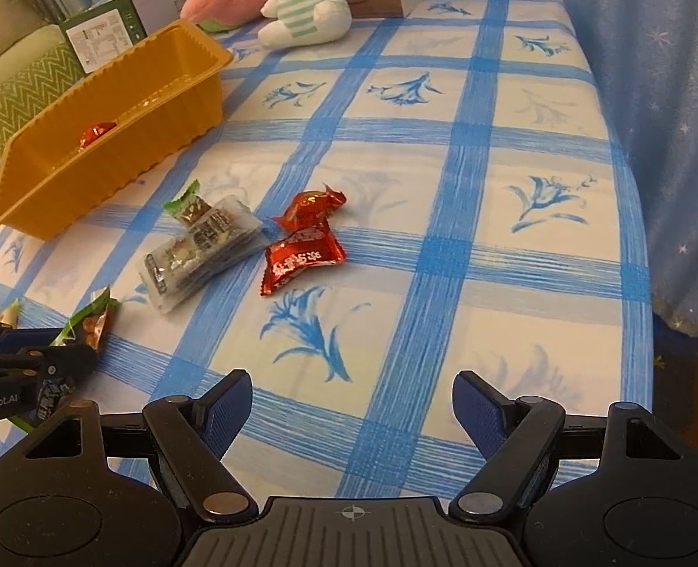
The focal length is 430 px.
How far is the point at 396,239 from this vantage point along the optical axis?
0.255 meters

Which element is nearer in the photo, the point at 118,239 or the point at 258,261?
the point at 258,261

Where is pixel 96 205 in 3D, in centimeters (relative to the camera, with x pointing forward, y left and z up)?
(35.7, 24.0, 7.2)

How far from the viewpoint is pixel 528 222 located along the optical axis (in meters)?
0.239

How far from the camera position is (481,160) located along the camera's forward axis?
27.6 centimetres

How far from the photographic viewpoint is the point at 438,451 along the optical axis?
179 mm

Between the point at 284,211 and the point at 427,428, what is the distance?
0.175 m

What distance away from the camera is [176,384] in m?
0.230

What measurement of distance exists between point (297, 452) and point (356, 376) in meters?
0.047

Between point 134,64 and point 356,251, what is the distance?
396 millimetres

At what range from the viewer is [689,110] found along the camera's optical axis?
0.460 m

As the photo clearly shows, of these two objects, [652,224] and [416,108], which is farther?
[652,224]

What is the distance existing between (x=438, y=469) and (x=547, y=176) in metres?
0.193

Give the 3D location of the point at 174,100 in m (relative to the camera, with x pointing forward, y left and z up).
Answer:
(0.318, 0.145, 0.151)

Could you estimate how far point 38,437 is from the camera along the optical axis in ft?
0.218

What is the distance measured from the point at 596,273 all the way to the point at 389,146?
0.171m

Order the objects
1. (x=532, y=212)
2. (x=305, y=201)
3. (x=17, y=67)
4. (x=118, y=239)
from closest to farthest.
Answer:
(x=532, y=212)
(x=305, y=201)
(x=118, y=239)
(x=17, y=67)

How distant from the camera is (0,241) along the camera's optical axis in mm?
384

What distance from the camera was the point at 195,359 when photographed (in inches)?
9.31

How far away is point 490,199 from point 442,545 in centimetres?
23.6

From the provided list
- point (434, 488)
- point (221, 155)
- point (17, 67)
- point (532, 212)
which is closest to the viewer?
point (434, 488)

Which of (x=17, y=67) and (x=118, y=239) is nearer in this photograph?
(x=118, y=239)

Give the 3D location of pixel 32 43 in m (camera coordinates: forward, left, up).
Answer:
(1.039, 1.108, 0.826)
